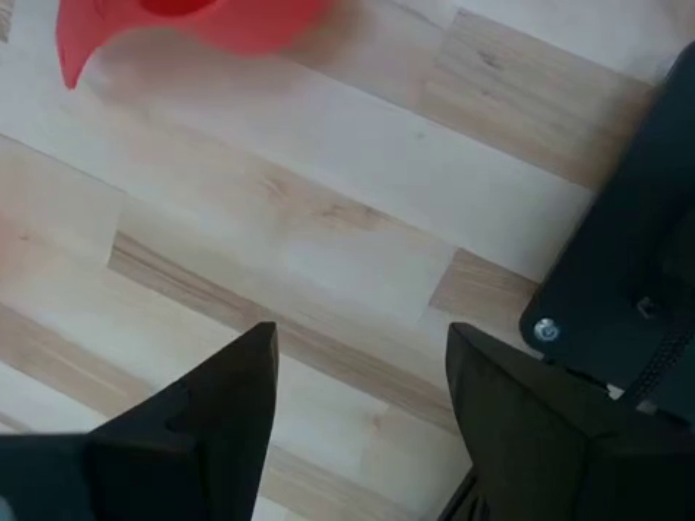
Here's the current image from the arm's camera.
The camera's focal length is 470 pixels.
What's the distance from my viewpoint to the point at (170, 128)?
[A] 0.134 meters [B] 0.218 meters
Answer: B
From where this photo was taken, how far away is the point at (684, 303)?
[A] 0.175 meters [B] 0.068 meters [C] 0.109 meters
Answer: A
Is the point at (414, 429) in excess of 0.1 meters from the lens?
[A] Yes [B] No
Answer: A
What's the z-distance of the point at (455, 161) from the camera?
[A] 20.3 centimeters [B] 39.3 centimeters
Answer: A
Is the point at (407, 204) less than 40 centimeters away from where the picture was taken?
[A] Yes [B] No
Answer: A
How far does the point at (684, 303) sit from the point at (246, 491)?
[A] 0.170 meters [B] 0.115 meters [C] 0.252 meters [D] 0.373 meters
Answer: A
